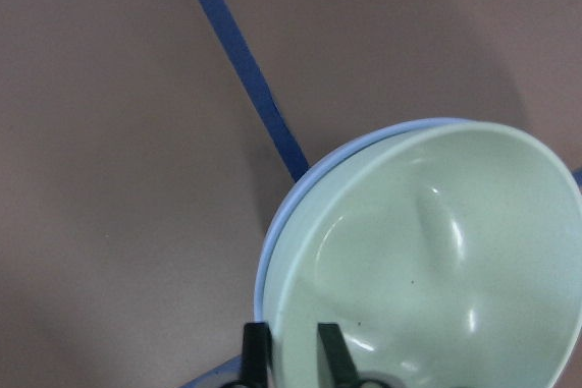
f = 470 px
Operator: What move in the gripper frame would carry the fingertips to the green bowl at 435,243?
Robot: Right by 6.9cm, then up by 2.3cm, then forward by 5.9cm.
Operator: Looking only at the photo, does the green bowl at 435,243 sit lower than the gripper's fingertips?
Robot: No.
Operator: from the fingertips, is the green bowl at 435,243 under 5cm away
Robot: No.
